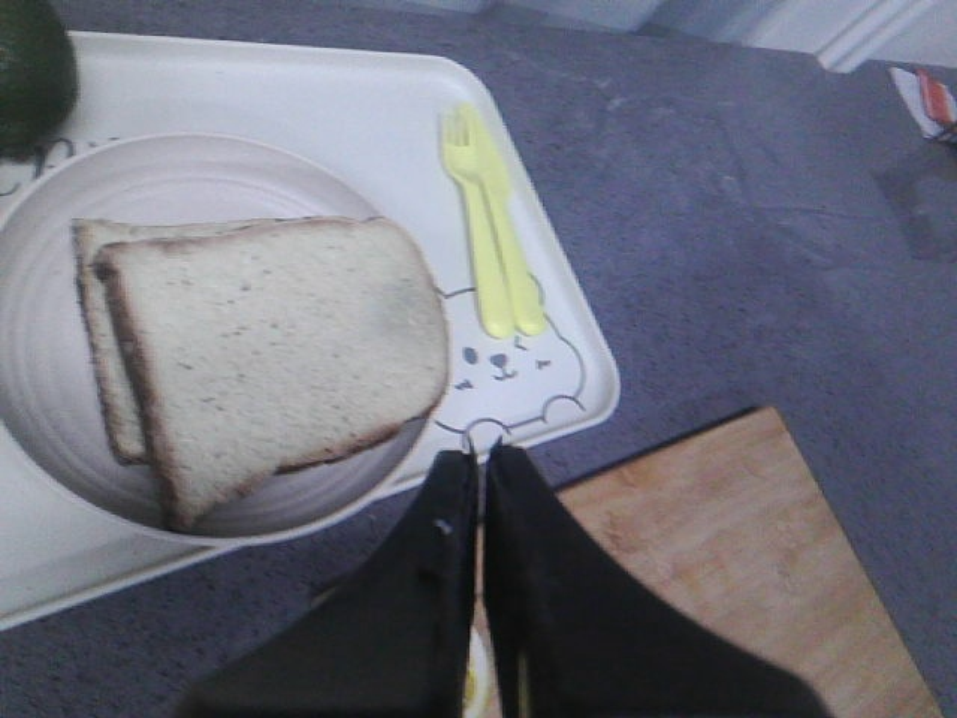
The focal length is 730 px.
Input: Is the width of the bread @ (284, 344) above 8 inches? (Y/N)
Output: N.
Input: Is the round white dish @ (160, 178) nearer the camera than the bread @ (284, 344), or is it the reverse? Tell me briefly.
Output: the bread
